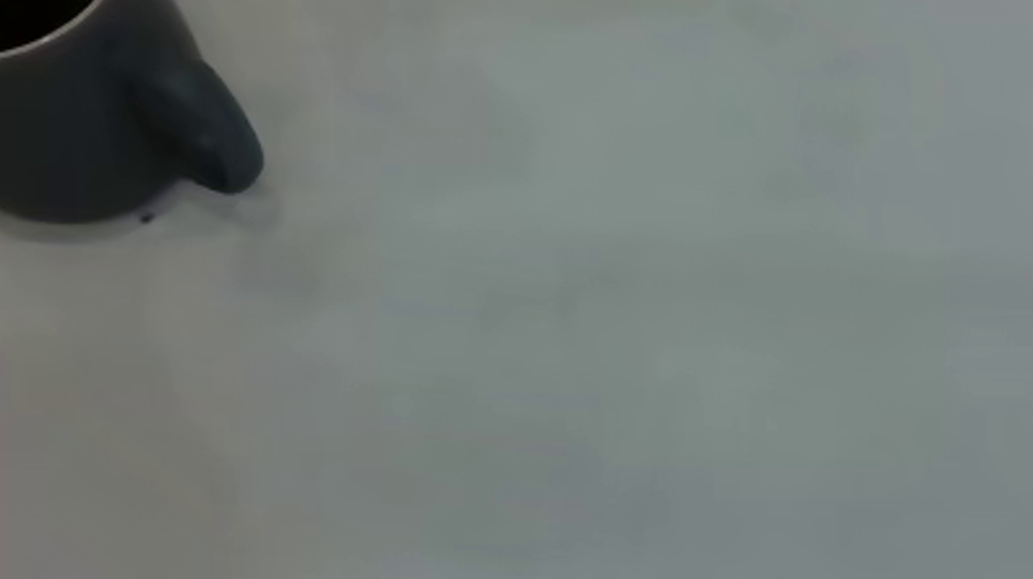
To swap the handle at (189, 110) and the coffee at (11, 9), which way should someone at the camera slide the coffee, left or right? right
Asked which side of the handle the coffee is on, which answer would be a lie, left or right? right
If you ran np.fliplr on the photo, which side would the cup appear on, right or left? right
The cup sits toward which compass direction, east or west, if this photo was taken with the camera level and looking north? west
